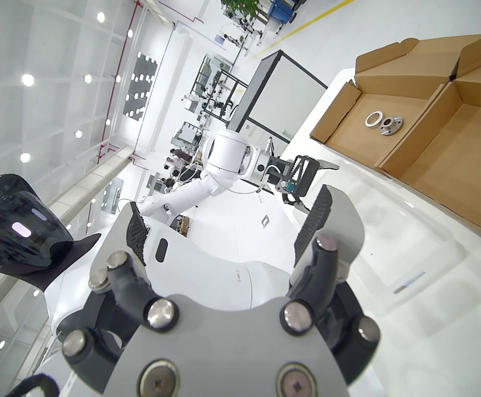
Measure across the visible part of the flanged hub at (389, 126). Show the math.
Real span ≈ 5.0 cm
Edges: (380, 127), (402, 125)
Span in pixels = √((402 − 380)² + (127 − 125)²) = 22 px
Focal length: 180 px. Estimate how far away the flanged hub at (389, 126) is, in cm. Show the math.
Distance from the camera = focal length × real span ÷ span in pixels = 180 × 5.0 ÷ 22 = 40.9 cm
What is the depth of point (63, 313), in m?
0.307
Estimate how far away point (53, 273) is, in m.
0.374
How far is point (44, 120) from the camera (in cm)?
338.2
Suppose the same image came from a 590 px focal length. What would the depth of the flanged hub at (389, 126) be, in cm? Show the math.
Distance from the camera = focal length × real span ÷ span in pixels = 590 × 5.0 ÷ 22 = 134.1 cm
